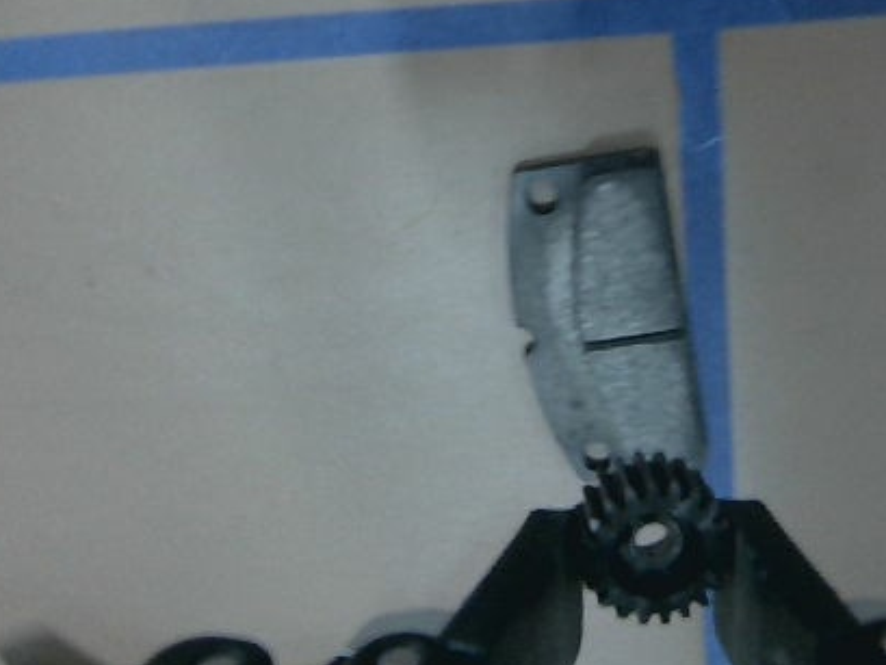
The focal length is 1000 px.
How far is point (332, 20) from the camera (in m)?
0.219
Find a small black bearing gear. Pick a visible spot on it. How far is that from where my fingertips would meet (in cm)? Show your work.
Where the fingertips would meet: at (642, 557), depth ≈ 16.0 cm
Small black bearing gear: at (653, 523), depth ≈ 14.4 cm
Ahead = object depth − fingertip depth = 14.4 − 16.0 = -1.6 cm
Right of the fingertips ≈ 0.0 cm
Down from the fingertips ≈ -1.1 cm
Straight-line distance = √(ahead² + right² + down²) = √((-1.6)² + 0.0² + (-1.1)²) = 1.9 cm
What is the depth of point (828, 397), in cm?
26.1
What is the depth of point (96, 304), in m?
0.245
